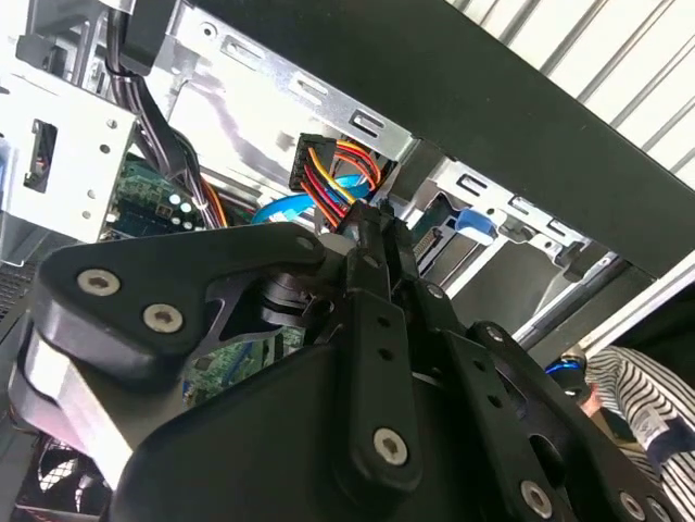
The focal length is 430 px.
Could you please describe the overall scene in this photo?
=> A black mechanical gripper fills the foreground, reaching into what looks like an open metal computer or server chassis. Inside are green circuit boards, bundled cables and a dark connector with red, yellow and orange wires. At the right edge, part of a person in striped clothing can be seen.
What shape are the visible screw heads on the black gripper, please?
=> The screw heads are round, with a recessed socket in the middle.
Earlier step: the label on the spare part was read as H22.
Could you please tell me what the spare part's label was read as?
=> The spare part's label was read as H22.
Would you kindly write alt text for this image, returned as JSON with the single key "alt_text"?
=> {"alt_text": "A black robotic gripper reaching toward colourful wires inside an open metal electronics chassis"}
Is the striped sleeve located at [641, 392] out past 1.5 m from the camera?
=> Nope
